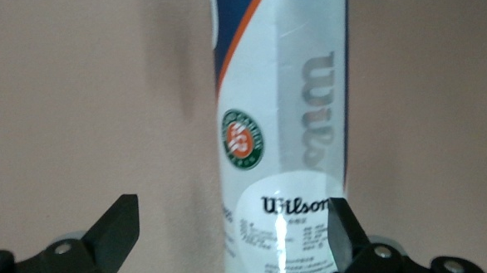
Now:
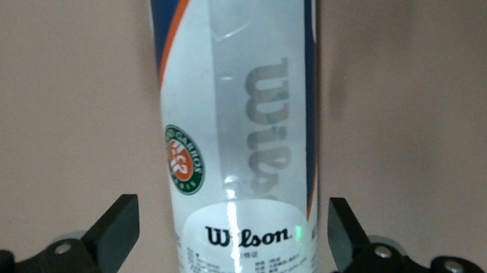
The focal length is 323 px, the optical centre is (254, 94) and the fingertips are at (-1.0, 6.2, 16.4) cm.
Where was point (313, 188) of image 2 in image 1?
[348, 164]
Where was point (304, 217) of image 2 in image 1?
[341, 189]
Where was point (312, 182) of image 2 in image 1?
[347, 158]
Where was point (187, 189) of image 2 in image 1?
[245, 165]
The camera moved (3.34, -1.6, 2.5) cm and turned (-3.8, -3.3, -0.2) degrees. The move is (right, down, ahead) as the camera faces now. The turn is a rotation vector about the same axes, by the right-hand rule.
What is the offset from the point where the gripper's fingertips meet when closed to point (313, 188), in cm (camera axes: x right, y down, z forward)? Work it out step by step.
Same point in image 1: (348, 164)
Lens distortion: small
Without the rotation = (348, 164) rotated by (3.8, 3.3, 0.2) degrees = (367, 143)
Parallax in x = 367 − 313 = 54 px
Pixels from centre = 367 − 254 = 113 px
Depth = (focal length × move right − pixels from centre × move ahead) / parallax = (323 × 3.34 − 113 × 2.5) / 54 = (1078.82 − 282.5) / 54 = 796.32 / 54 = 14.7 cm
Right of the camera = (x − centre x) × depth / focal length = (313 − 254) × 14.7 / 323 = 2.7 cm
Down from the camera = (y − centre y) × depth / focal length = (188 − 94) × 14.7 / 323 = 4.3 cm
From the fingertips = (right, down, depth) − fingertips = (2.7, 4.3, 14.7) − (-1.0, 6.2, 16.4) = (3.7, -1.9, -1.7) cm
Between the fingers? no
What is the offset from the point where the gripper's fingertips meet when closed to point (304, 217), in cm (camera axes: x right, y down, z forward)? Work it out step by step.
Same point in image 1: (341, 189)
Lens distortion: small
Without the rotation = (341, 189) rotated by (3.8, 3.3, 0.2) degrees = (359, 168)
Parallax in x = 359 − 304 = 55 px
Pixels from centre = 359 − 254 = 105 px
Depth = (focal length × move right − pixels from centre × move ahead) / parallax = (323 × 3.34 − 105 × 2.5) / 55 = (1078.82 − 262.5) / 55 = 816.32 / 55 = 14.8 cm
Right of the camera = (x − centre x) × depth / focal length = (304 − 254) × 14.8 / 323 = 2.3 cm
Down from the camera = (y − centre y) × depth / focal length = (217 − 94) × 14.8 / 323 = 5.6 cm
From the fingertips = (right, down, depth) − fingertips = (2.3, 5.6, 14.8) − (-1.0, 6.2, 16.4) = (3.3, -0.6, -1.6) cm
Between the fingers? maybe
